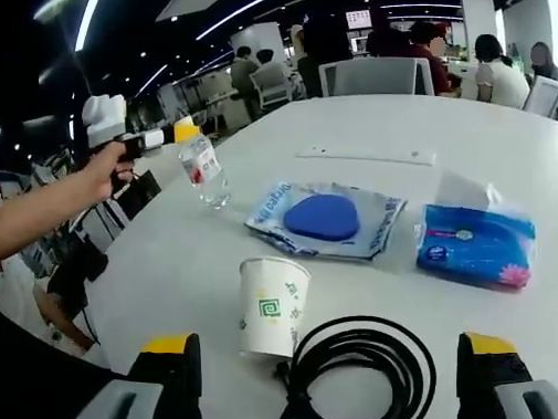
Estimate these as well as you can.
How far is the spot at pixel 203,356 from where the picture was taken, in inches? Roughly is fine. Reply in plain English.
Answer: From where the picture was taken, the spot at pixel 203,356 is about 9 in away.
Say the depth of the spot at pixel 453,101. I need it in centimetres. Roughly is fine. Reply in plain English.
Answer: The distance from the camera to the spot at pixel 453,101 is 63 cm.
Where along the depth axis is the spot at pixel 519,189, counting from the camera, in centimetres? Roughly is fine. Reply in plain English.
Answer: From the viewpoint of this photo, the spot at pixel 519,189 is 23 cm away.
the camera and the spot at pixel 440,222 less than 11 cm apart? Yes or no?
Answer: no
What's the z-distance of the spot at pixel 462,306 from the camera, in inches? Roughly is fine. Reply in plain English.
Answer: The spot at pixel 462,306 is at a depth of 6 in.
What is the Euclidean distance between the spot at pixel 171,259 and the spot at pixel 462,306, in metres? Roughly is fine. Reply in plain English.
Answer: From the spot at pixel 171,259 to the spot at pixel 462,306 it is 0.45 m.
